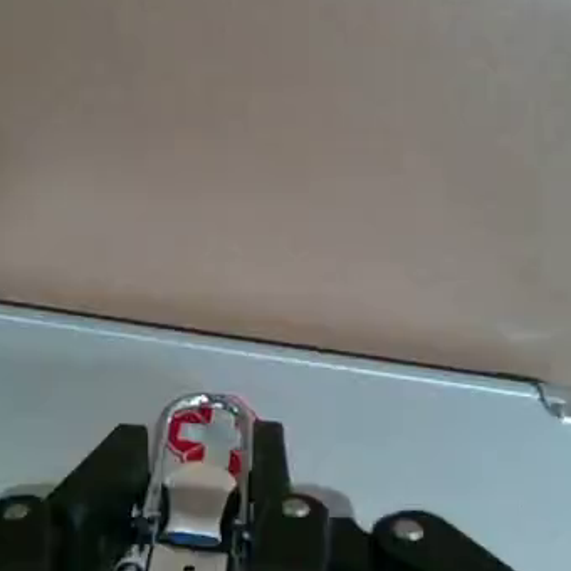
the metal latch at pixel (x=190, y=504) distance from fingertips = 16 millimeters
